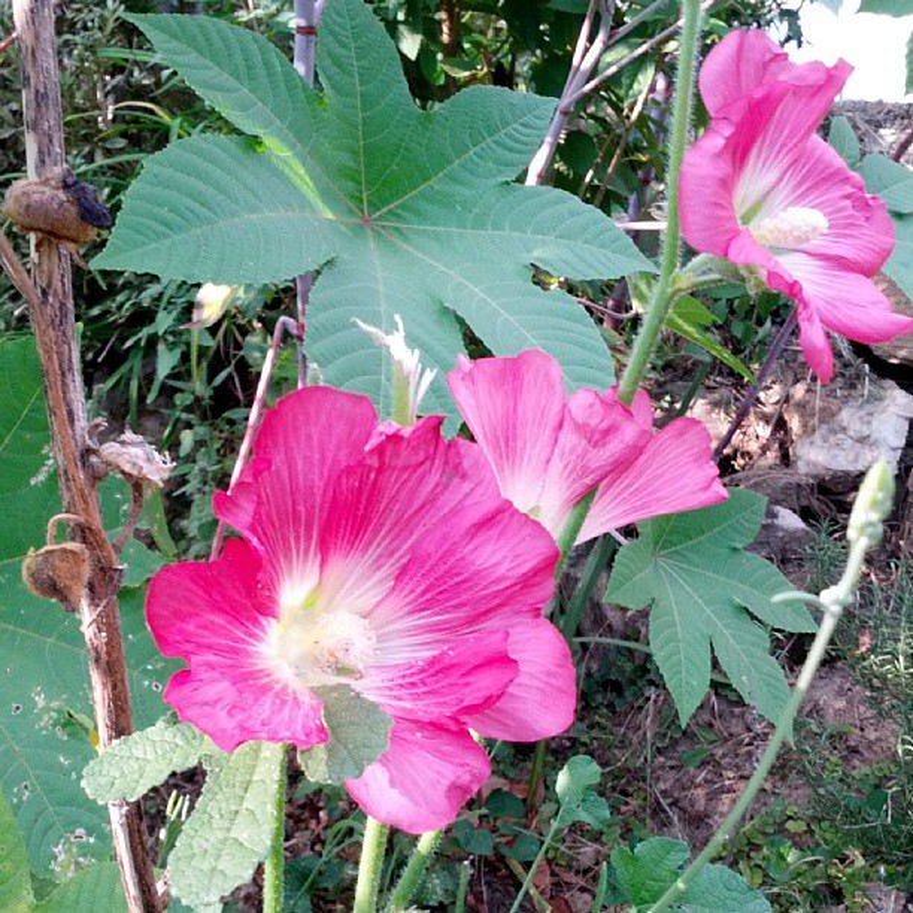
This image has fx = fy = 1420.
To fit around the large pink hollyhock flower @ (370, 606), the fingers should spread 0.094 metres.
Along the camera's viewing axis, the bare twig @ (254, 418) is 0.501 metres out.
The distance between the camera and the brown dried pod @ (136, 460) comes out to 0.369 metres.
